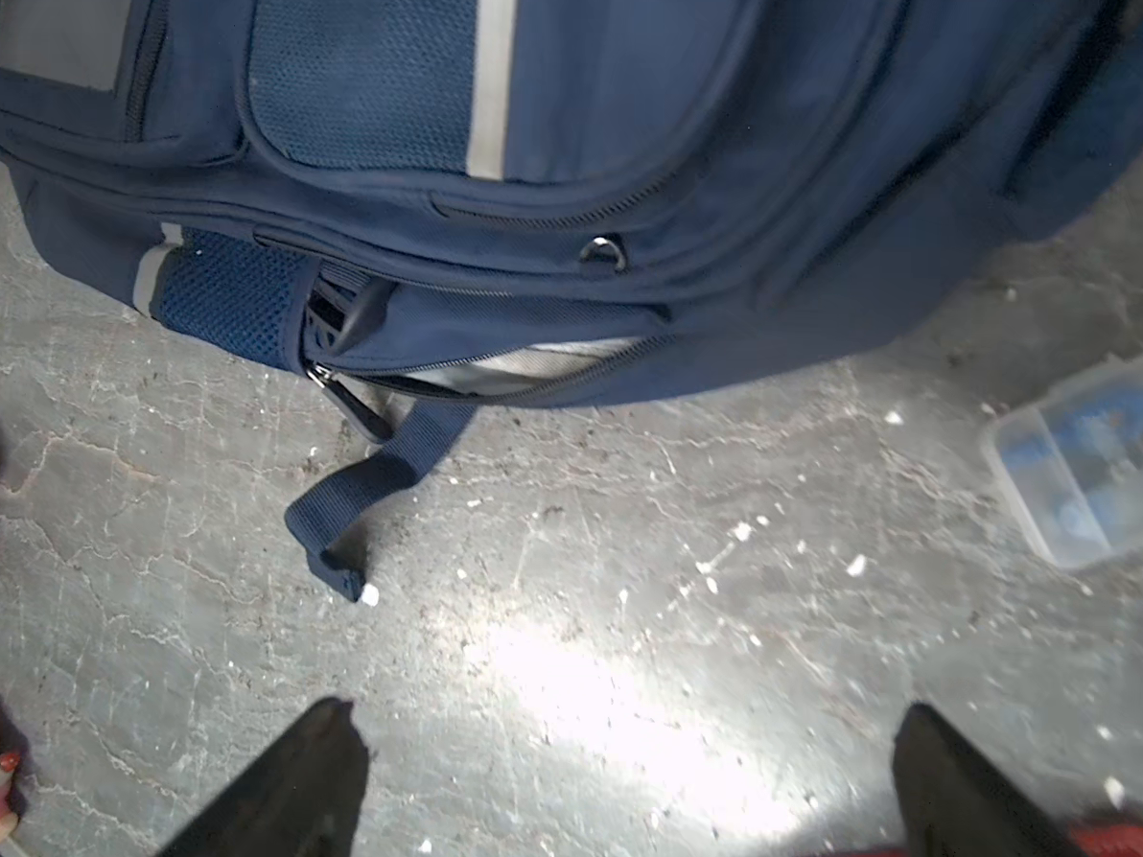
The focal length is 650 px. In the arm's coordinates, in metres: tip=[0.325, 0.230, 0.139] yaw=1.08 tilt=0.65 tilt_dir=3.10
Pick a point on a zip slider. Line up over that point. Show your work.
Zip slider: pixel (361, 416)
Where the gripper would land: (747, 562)
Gap right in the picture ~ -0.152 m
Gap up in the picture ~ 0.048 m
Picture right, in the arm's axes = (cos(yaw), sin(yaw)) = (cos(1.08), sin(1.08)) = (0.471, 0.882)
Picture up, in the arm's axes = (-sin(yaw), cos(yaw)) = (-0.882, 0.471)
Move = gap right * picture right + gap up * picture up = -0.152 * (0.471, 0.882) + 0.048 * (-0.882, 0.471) = (-0.114, -0.111) m
Goal = tip + move = (0.325, 0.230) + (-0.114, -0.111) = (0.211, 0.119) m
Distance to move = sqrt((-0.114)**2 + (-0.111)**2) = 0.159 m
Already lined up (within 0.02 m)? 0.159 >= 0.02, so no
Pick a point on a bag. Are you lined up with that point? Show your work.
Bag: pixel (526, 96)
Where the gripper would land: (747, 562)
Gap right in the picture ~ -0.036 m
Gap up in the picture ~ 0.114 m
Picture right, in the arm's axes = (cos(yaw), sin(yaw)) = (cos(1.08), sin(1.08)) = (0.471, 0.882)
Picture up, in the arm's axes = (-sin(yaw), cos(yaw)) = (-0.882, 0.471)
Move = gap right * picture right + gap up * picture up = -0.036 * (0.471, 0.882) + 0.114 * (-0.882, 0.471) = (-0.118, 0.022) m
Goal = tip + move = (0.325, 0.230) + (-0.118, 0.022) = (0.207, 0.252) m
Distance to move = sqrt((-0.118)**2 + 0.022**2) = 0.120 m
Lined up (within 0.02 m)? 0.120 >= 0.02, so no
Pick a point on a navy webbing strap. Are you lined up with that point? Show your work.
Navy webbing strap: pixel (361, 484)
Where the gripper would land: (747, 562)
Gap right in the picture ~ -0.142 m
Gap up in the picture ~ 0.023 m
Picture right, in the arm's axes = (cos(yaw), sin(yaw)) = (cos(1.08), sin(1.08)) = (0.471, 0.882)
Picture up, in the arm's axes = (-sin(yaw), cos(yaw)) = (-0.882, 0.471)
Move = gap right * picture right + gap up * picture up = -0.142 * (0.471, 0.882) + 0.023 * (-0.882, 0.471) = (-0.087, -0.114) m
Goal = tip + move = (0.325, 0.230) + (-0.087, -0.114) = (0.238, 0.116) m
Distance to move = sqrt((-0.087)**2 + (-0.114)**2) = 0.143 m
Lined up (within 0.02 m)? 0.143 >= 0.02, so no
